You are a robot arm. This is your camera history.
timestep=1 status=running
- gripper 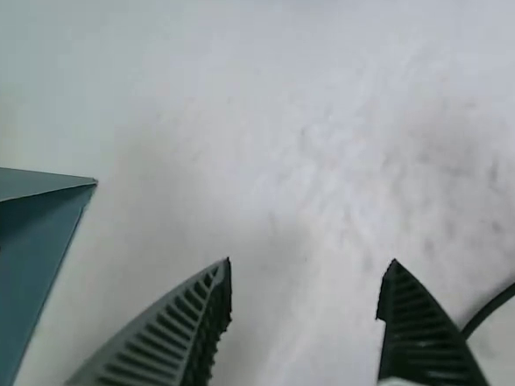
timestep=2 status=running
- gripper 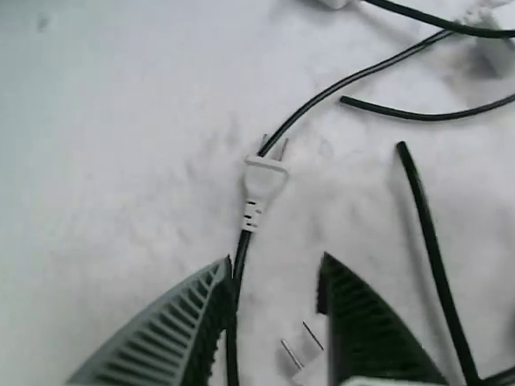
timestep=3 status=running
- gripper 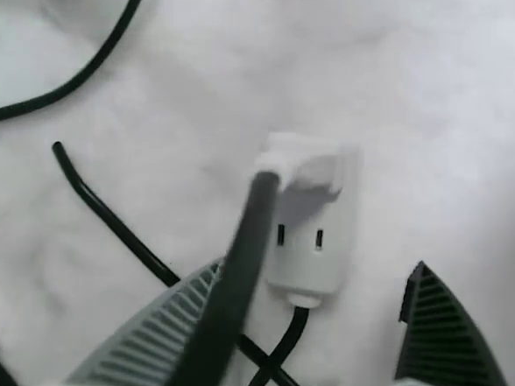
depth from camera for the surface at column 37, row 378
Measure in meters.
Close to 0.162 m.
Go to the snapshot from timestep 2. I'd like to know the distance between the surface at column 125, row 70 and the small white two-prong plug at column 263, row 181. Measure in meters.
~0.135 m
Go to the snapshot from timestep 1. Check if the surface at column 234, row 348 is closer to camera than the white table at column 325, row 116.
Yes
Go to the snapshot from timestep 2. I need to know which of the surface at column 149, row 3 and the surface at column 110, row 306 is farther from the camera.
My answer is the surface at column 149, row 3.
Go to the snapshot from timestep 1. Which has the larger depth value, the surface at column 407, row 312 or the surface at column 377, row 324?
The surface at column 377, row 324, I'd say.
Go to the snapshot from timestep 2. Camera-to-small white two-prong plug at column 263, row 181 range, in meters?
It's roughly 0.198 m from the lens.
